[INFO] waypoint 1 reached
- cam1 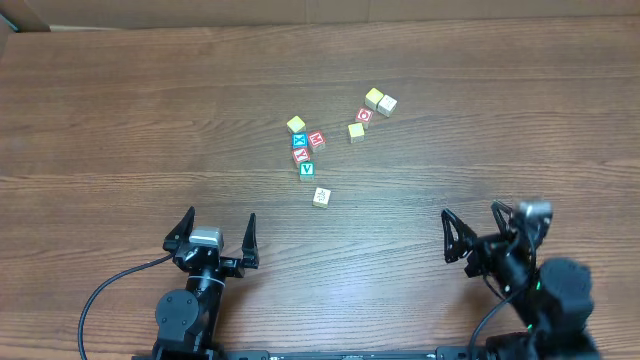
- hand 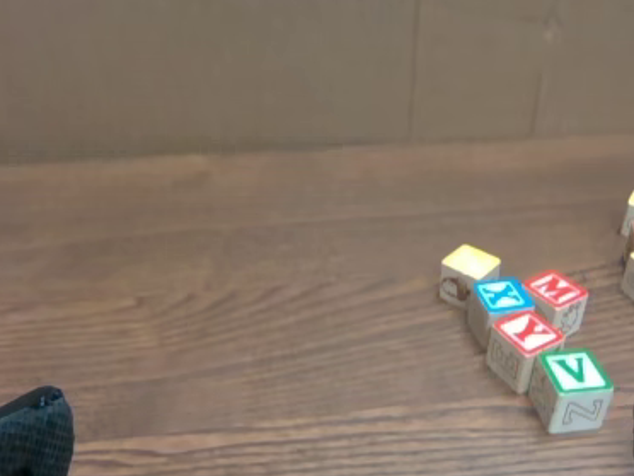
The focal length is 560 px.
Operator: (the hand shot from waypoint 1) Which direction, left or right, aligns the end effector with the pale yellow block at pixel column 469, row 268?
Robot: right
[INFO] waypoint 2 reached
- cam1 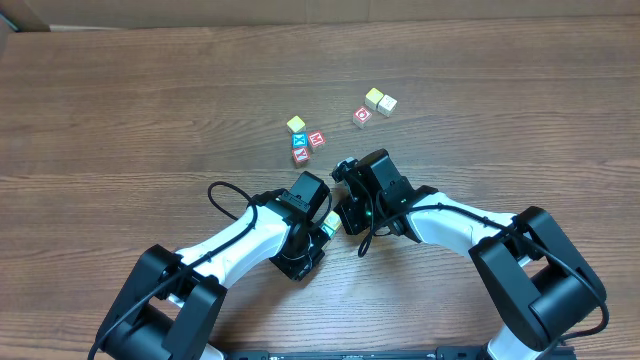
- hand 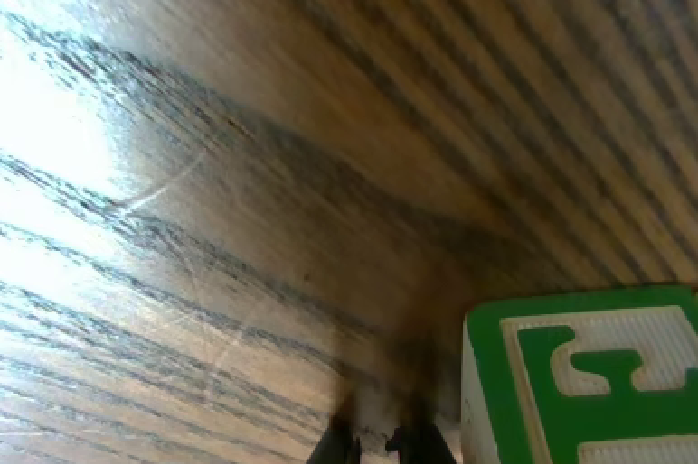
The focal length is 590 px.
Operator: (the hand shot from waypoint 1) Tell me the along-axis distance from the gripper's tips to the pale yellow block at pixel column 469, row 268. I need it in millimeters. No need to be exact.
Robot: Roughly 245 millimetres.
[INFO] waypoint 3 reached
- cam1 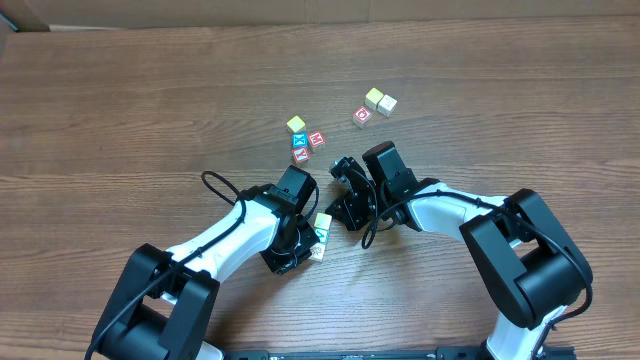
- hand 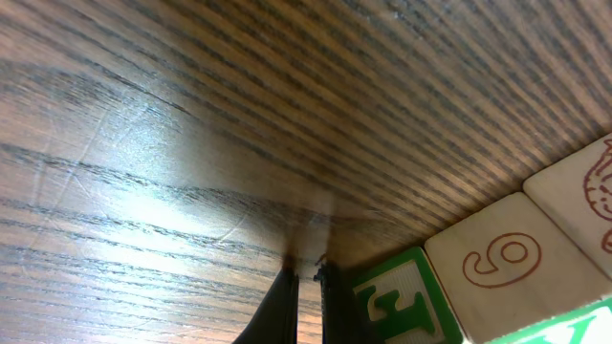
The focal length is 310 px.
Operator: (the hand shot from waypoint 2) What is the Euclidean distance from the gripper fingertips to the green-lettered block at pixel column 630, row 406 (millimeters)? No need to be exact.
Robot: 44 millimetres from the fingertips.
